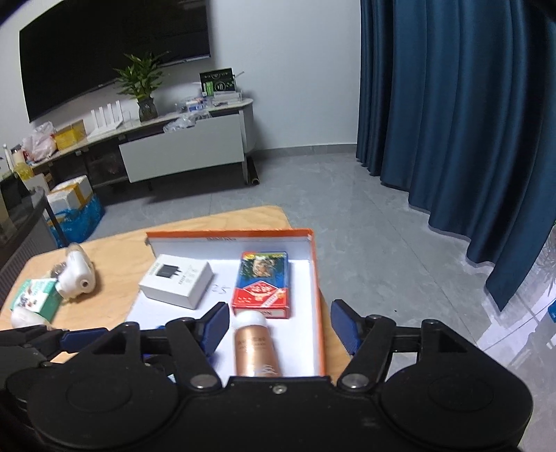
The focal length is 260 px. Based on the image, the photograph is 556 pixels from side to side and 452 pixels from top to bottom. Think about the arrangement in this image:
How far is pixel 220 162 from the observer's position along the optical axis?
1.18 metres

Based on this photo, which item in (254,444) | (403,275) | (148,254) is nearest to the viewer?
(254,444)

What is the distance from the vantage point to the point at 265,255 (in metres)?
0.32

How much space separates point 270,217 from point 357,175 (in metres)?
1.18

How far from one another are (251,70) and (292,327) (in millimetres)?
1531

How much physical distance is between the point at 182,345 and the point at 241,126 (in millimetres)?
1198

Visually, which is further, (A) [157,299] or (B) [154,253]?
(B) [154,253]

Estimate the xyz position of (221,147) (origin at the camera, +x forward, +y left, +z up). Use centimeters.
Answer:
(113.0, 27.7, 45.4)

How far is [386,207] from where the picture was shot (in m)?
1.17

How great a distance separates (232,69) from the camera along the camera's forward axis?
49.73 inches

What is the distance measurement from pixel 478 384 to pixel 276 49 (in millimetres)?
1663

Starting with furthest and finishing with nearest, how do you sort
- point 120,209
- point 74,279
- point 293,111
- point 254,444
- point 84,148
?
point 293,111 → point 120,209 → point 84,148 → point 74,279 → point 254,444

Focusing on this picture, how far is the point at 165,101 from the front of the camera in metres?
1.31

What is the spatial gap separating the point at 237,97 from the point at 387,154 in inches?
33.93

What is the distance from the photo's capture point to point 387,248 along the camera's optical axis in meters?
0.94

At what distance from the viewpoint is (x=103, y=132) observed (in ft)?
3.79

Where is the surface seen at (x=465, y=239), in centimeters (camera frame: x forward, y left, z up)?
(94.0, -82.3, 2.5)

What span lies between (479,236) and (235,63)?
5.015ft

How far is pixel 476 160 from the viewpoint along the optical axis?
0.73 m

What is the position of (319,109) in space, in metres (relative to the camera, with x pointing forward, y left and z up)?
(1.496, -0.250, 0.875)

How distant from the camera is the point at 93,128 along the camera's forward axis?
1.23m

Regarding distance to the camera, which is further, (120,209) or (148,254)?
(120,209)
